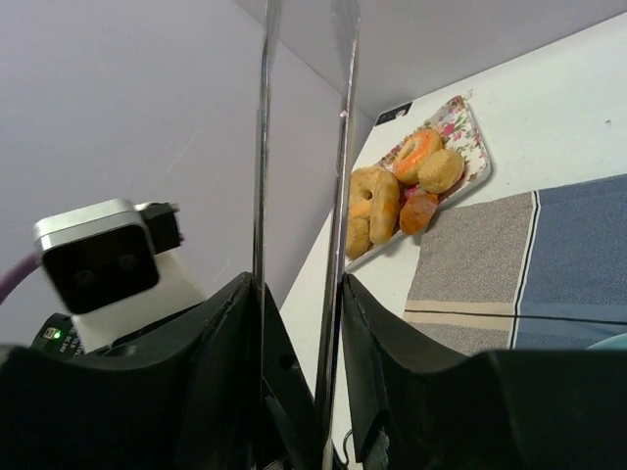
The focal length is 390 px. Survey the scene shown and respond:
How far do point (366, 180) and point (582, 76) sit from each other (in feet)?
1.064

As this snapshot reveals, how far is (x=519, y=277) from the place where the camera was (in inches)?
15.08

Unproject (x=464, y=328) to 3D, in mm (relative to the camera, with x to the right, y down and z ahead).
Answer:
(160, 93, 405)

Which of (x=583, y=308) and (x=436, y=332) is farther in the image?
(x=436, y=332)

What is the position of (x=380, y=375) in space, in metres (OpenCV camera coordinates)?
(0.012, 0.023, 0.067)

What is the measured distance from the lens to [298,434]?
13.9 centimetres

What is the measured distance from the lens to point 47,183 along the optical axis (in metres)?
0.629

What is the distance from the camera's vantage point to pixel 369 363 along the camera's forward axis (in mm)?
79

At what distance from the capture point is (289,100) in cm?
82.3

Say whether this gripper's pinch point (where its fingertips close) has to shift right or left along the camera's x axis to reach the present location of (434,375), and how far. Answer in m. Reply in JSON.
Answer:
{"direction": "right", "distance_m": 0.020}

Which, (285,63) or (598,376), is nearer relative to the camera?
(598,376)

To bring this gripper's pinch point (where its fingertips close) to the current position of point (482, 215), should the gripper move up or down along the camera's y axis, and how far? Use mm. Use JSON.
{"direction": "up", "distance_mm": 47}

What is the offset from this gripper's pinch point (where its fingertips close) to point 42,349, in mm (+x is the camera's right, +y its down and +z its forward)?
(-146, 44, 64)

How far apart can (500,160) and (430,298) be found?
20.3 centimetres

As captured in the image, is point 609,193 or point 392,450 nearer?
point 392,450

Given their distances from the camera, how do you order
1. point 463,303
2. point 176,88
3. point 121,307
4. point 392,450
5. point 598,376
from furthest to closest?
point 176,88, point 463,303, point 121,307, point 392,450, point 598,376

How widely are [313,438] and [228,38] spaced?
0.800 metres

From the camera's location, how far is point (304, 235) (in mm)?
851

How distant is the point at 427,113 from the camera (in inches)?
27.85

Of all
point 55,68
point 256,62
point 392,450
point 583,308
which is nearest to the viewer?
point 392,450

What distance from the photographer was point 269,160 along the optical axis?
808mm

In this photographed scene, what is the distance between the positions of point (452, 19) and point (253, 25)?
407 mm

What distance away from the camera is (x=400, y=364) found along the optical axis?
64mm

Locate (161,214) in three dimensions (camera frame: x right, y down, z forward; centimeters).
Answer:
(-7.1, -1.2, 17.7)

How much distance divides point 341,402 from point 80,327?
0.396 m

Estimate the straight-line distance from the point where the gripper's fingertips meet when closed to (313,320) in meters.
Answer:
0.522

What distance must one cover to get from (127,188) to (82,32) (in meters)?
0.270
